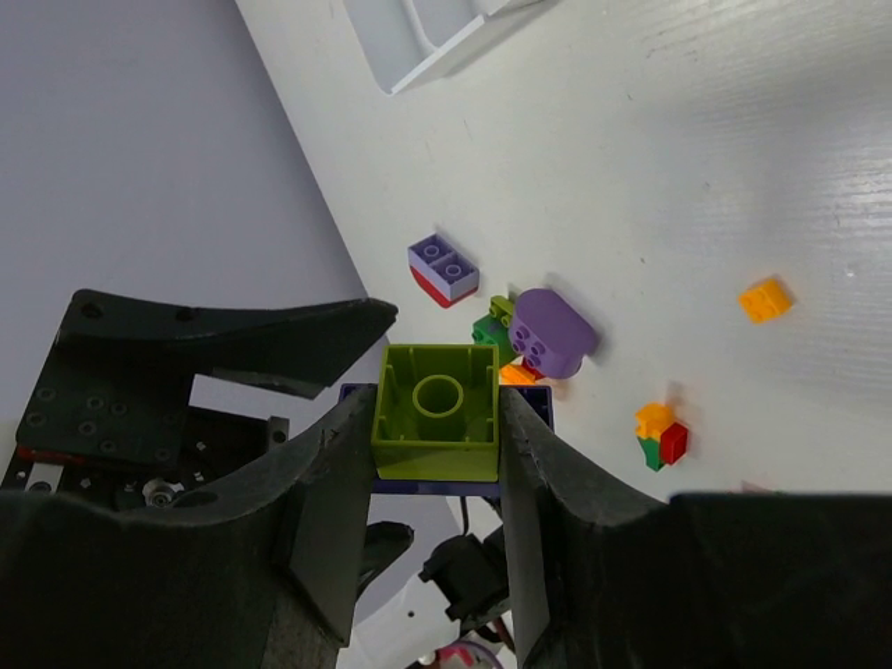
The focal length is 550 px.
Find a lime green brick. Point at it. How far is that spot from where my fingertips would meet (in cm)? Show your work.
Where the fingertips would meet: at (437, 399), depth ≈ 14.9 cm
Lime green brick: at (435, 432), depth ≈ 14.2 cm
Forward = object depth − fingertip depth = 14.2 − 14.9 = -0.7 cm
Right of the fingertips ≈ 0.0 cm
Down from the fingertips ≈ 0.8 cm
Straight-line distance = √(forward² + right² + down²) = √((-0.7)² + 0.0² + 0.8²) = 1.1 cm
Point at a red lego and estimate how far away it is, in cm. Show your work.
Location: (673, 439)
Opposite edges: (671, 465), (675, 423)
Size in pixels = √((675 − 671)² + (465 − 423)²) = 42 px
Real size ≈ 2.8 cm
Distance from the camera = focal length × real size / size in pixels = 550 × 2.8 / 42 = 36.7 cm
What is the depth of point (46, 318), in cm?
62.5
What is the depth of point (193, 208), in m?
0.68
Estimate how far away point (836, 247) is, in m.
0.22
